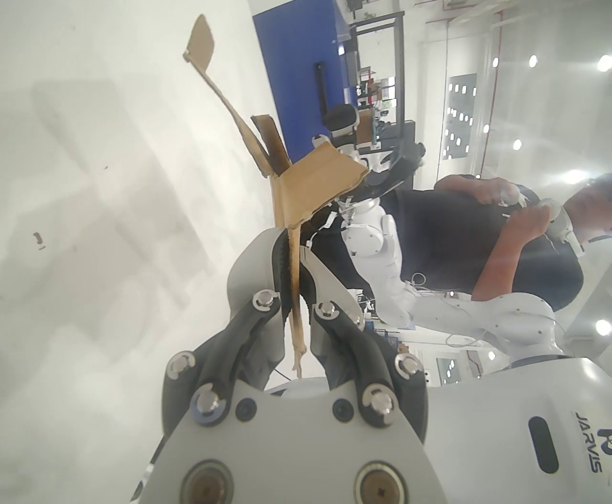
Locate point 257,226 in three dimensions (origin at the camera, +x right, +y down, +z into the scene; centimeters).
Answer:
(-7.4, -4.7, 43.1)

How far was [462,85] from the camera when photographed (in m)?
5.499

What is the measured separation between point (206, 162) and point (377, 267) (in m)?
0.419

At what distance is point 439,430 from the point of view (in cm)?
34.7

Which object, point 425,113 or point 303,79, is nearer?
point 303,79

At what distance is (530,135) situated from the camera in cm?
441.2

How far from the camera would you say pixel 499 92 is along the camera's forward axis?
5.073m

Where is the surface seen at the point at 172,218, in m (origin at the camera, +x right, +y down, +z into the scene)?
(-0.137, -0.036, 0.248)

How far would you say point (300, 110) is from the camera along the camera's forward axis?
1.894 feet

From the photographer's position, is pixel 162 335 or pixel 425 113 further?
pixel 425 113

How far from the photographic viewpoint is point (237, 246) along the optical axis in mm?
365

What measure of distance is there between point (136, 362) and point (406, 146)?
0.429 metres

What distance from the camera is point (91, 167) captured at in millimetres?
173

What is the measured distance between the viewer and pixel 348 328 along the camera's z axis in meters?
0.083

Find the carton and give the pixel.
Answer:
[320, 177]

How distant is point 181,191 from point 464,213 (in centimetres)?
78.8

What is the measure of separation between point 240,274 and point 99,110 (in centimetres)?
20.1

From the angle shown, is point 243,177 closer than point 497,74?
Yes
